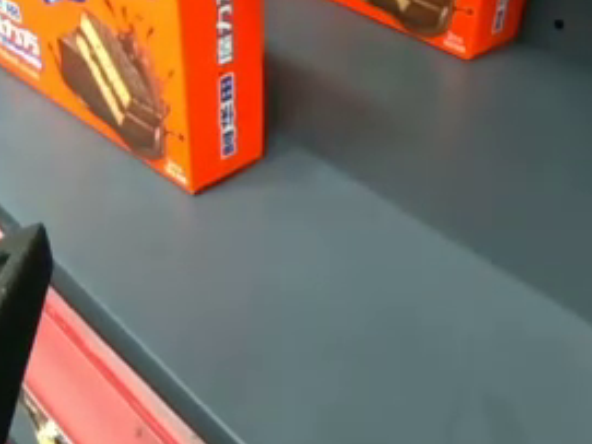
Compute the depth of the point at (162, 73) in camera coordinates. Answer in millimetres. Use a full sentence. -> In camera coordinates, the point at (162, 73) has a depth of 299 mm.
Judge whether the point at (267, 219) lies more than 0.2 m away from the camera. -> yep
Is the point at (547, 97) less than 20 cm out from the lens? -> nope
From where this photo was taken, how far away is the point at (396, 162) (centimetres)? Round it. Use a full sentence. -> In camera coordinates, the point at (396, 162) has a depth of 34 cm.
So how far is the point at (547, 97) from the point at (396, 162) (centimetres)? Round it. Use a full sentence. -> As the crow flies, the point at (547, 97) to the point at (396, 162) is 11 cm.
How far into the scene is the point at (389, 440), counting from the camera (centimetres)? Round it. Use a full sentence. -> The z-distance from the camera to the point at (389, 440) is 23 cm.
